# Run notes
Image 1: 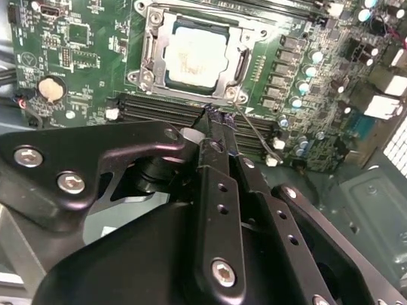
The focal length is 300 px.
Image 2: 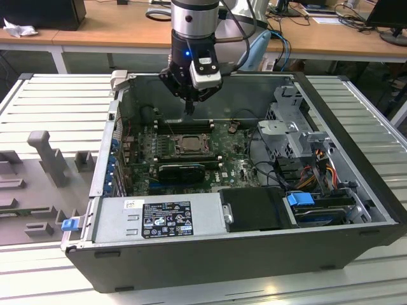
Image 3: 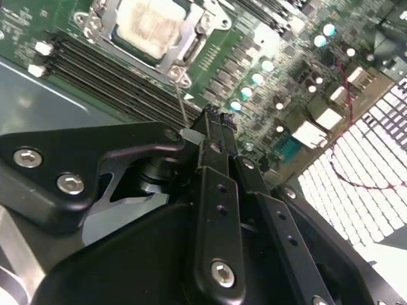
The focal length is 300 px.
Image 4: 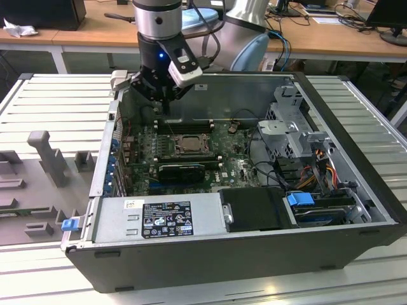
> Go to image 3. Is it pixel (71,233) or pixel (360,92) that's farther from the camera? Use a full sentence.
Of the pair pixel (71,233) and pixel (360,92), the one farther out is pixel (360,92).
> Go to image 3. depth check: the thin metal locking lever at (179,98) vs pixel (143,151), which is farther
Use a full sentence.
Comparing pixel (143,151) and the thin metal locking lever at (179,98), the more distant object is the thin metal locking lever at (179,98).
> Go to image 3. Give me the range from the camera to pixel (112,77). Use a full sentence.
From where the picture was taken, pixel (112,77) is about 242 millimetres away.
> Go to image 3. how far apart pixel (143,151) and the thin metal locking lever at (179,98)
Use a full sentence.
Between pixel (143,151) and the thin metal locking lever at (179,98), the distance is 161 millimetres.
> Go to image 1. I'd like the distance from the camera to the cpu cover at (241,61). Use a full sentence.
The cpu cover at (241,61) lies at roughly 234 millimetres from the camera.
